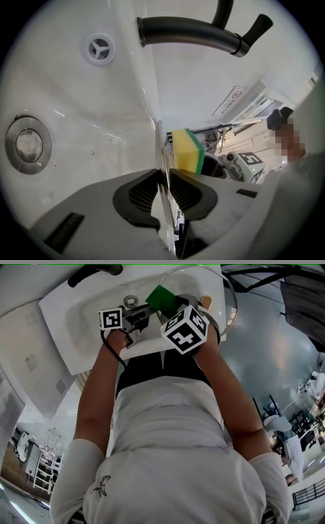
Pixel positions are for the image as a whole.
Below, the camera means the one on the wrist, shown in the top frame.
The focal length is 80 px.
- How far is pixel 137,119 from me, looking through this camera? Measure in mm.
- Somewhere near 151 millimetres.
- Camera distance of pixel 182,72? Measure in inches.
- The depth is 7.7 inches.
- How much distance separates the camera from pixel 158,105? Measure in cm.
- Roughly 30.0 centimetres.
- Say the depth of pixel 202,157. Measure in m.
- About 0.072 metres.
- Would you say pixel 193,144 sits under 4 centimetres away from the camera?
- no
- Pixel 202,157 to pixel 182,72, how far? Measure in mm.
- Just about 238 millimetres.
